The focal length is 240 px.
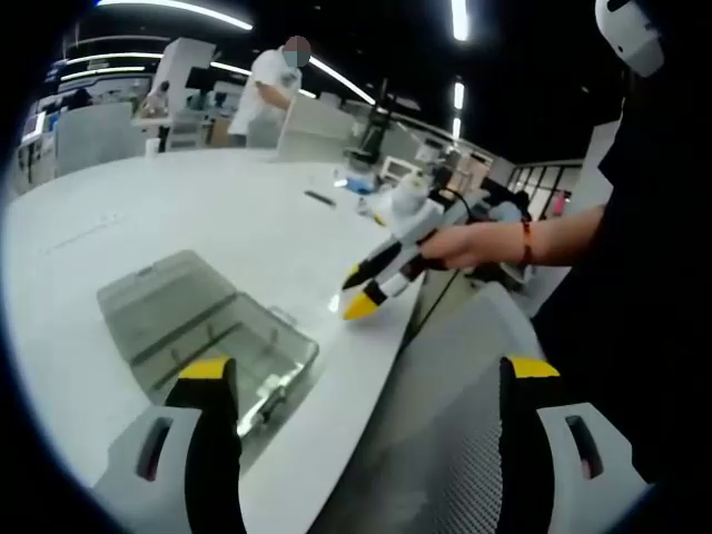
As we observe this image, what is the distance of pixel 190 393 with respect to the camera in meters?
0.06

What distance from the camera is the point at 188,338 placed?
0.588ft

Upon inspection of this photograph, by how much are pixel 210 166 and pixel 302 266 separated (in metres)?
0.68

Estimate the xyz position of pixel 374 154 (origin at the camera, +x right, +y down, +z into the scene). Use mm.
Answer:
(77, -976, 2056)

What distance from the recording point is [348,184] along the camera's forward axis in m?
1.05

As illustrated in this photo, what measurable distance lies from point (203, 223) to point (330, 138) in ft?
4.09

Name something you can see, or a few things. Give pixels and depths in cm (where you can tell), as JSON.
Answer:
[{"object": "mesh chair", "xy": [445, 445]}, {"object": "fixture", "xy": [200, 324], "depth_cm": 19.4}]

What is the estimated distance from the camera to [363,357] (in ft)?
0.94

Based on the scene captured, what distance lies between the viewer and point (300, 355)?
0.24 m

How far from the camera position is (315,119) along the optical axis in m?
1.15

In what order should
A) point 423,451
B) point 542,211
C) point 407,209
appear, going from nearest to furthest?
point 423,451 < point 407,209 < point 542,211

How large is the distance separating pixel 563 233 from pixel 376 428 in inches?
12.83

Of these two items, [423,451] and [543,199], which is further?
[543,199]

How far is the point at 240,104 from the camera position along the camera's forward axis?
42.19 inches

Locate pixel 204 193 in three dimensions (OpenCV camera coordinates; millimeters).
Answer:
(-436, -177, 510)

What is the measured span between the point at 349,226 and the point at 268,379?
49.0 cm

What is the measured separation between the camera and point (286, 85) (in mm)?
1130

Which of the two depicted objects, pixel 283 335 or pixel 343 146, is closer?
pixel 283 335
